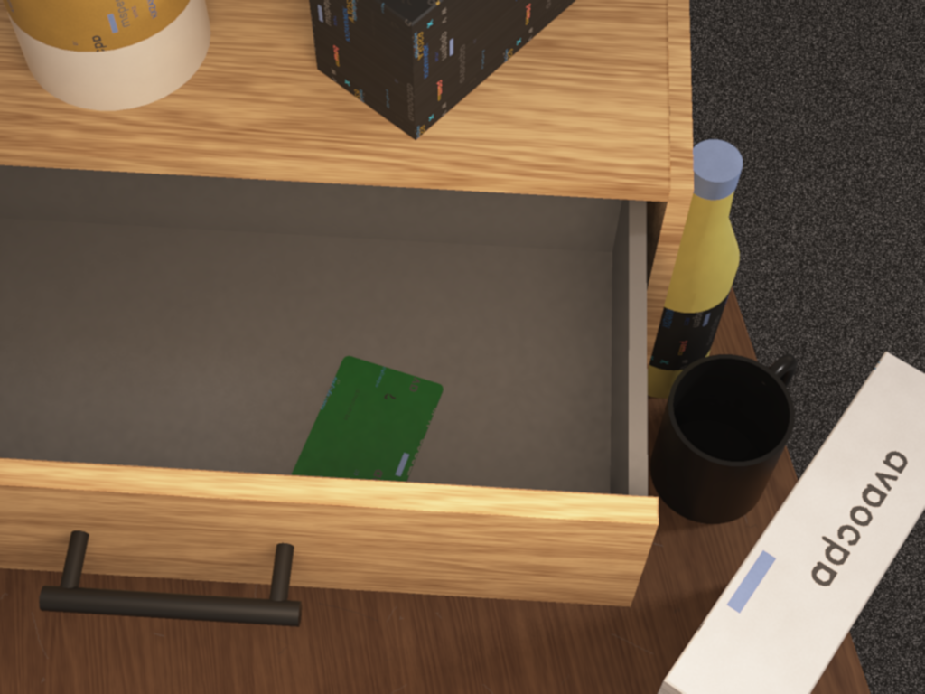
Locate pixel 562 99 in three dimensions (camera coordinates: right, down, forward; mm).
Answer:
(47, -115, 657)

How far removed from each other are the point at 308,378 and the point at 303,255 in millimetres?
74

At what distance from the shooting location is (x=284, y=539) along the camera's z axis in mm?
604

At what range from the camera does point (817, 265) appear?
1822 mm

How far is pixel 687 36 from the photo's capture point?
676 millimetres

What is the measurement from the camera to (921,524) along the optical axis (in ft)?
5.394

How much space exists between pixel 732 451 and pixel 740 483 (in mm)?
79

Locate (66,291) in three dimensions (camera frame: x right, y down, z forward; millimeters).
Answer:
(-206, -29, 732)

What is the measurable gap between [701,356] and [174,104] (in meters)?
0.426

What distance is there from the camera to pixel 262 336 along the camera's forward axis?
720 mm

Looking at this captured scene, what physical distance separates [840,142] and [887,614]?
671 millimetres

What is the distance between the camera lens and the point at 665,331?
901 mm

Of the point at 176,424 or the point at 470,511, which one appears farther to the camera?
the point at 176,424

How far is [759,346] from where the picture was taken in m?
1.761

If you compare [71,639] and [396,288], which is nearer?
[396,288]

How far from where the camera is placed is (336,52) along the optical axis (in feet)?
2.097

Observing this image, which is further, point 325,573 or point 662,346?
point 662,346
